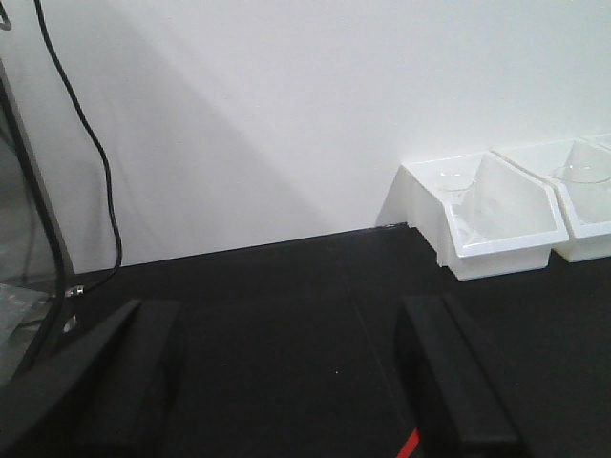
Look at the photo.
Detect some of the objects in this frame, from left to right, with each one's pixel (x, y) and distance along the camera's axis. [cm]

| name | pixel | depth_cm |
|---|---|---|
| white plastic bin | [482, 215] | 78.7 |
| white plastic bin | [579, 172] | 80.2 |

